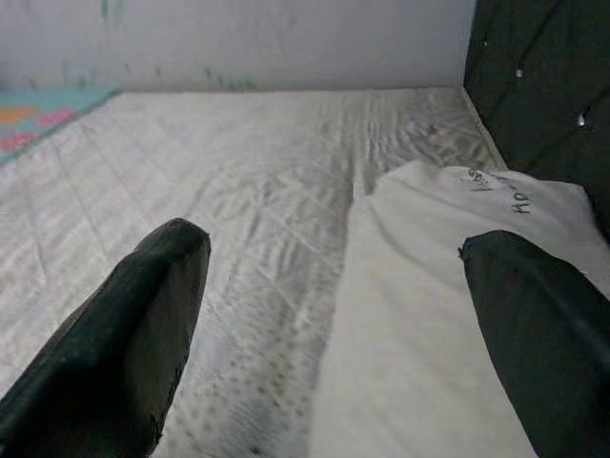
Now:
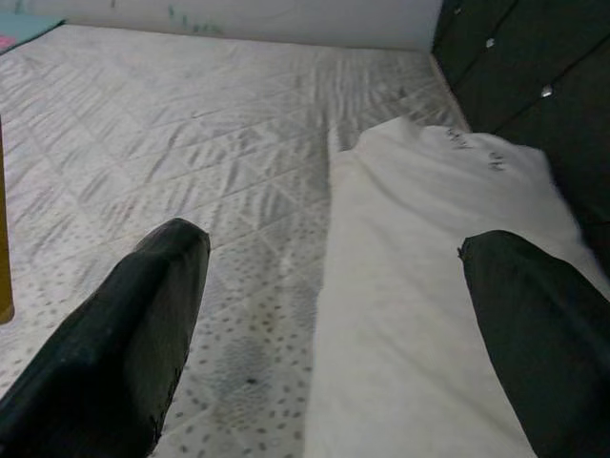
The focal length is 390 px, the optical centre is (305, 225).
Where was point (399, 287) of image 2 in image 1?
[399, 354]
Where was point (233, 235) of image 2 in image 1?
[250, 288]
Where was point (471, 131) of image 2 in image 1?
[504, 166]
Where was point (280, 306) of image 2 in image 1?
[292, 366]
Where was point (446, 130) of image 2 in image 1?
[467, 170]
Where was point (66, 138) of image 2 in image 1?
[105, 198]
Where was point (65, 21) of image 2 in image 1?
[119, 90]
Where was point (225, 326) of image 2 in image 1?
[233, 388]
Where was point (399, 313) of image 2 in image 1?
[397, 385]
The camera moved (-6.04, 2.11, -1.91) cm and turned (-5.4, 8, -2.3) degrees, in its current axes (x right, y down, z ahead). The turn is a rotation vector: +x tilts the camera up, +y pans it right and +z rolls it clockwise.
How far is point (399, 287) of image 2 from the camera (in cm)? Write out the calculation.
In image 1: (399, 354)
Lens distortion: small
With the camera's turn undone = (399, 354) rotated by (5.4, -8, 2.3) degrees = (337, 314)
Parallax in x = 337 − 399 = -62 px
Pixels from centre = 337 − 305 = 32 px
Depth = (focal length × move right − pixels from centre × move ahead) / parallax = (390 × (-6.04) − 32 × (-1.91)) / (-62) = (-2355.6 − (-61.12)) / (-62) = -2294.48 / (-62) = 37.0 cm
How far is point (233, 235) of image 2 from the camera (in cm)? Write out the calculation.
In image 1: (250, 288)
Lens distortion: small
With the camera's turn undone = (250, 288) rotated by (5.4, -8, 2.3) degrees = (192, 249)
Parallax in x = 192 − 233 = -41 px
Pixels from centre = 192 − 305 = -113 px
Depth = (focal length × move right − pixels from centre × move ahead) / parallax = (390 × (-6.04) − (-113) × (-1.91)) / (-41) = (-2355.6 − 215.83) / (-41) = -2571.43 / (-41) = 62.7 cm
